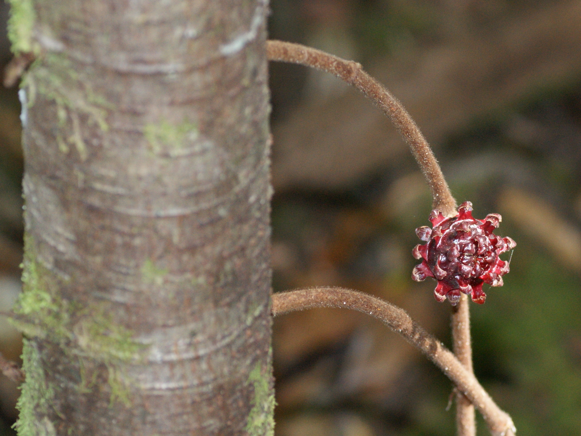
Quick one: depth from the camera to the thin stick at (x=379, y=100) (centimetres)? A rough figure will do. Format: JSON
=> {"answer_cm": 16}
